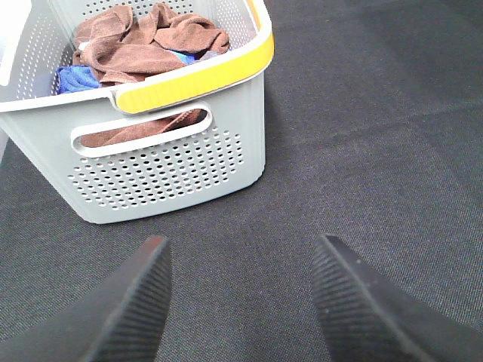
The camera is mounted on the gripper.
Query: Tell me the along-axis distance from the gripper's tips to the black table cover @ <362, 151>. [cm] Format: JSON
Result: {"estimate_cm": 34.1}
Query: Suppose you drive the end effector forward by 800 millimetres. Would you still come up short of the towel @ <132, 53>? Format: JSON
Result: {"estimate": false}
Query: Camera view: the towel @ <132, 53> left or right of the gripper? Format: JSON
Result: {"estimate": "left"}
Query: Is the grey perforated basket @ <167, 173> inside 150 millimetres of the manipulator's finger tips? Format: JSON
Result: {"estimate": false}
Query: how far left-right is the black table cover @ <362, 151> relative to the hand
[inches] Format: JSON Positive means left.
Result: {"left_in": -6.3}
